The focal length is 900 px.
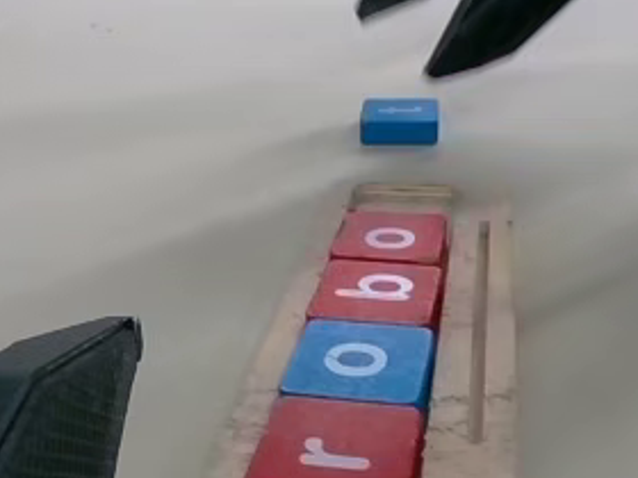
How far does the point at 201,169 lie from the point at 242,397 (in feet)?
0.498

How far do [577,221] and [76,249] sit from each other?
15.6 centimetres

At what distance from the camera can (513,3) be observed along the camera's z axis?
0.974ft

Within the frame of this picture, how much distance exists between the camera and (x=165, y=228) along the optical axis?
28.8cm

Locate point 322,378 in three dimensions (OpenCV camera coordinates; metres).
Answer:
(0.001, 0.030, 0.190)

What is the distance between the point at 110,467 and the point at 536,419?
0.396 ft

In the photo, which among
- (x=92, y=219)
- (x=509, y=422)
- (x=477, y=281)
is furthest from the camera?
(x=92, y=219)

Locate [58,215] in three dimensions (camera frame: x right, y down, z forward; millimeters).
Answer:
(-85, -7, 300)

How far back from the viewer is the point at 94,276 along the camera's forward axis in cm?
26.1

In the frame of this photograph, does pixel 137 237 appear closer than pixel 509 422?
No

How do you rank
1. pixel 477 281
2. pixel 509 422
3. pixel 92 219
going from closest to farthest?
1. pixel 509 422
2. pixel 477 281
3. pixel 92 219

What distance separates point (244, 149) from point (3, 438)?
0.282m

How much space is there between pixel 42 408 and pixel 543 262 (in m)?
0.203

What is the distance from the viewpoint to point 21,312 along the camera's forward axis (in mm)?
244

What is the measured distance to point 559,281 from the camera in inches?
9.79

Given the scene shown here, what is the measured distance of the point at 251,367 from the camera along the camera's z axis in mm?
205

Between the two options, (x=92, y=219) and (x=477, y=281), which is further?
(x=92, y=219)

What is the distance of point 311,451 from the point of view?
0.554 ft

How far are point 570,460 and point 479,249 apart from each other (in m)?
0.090

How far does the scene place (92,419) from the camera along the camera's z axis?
0.090 m

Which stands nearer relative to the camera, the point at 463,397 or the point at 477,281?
the point at 463,397

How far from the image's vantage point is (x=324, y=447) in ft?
0.558

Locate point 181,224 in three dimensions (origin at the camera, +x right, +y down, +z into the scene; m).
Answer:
(-0.044, -0.004, 0.291)
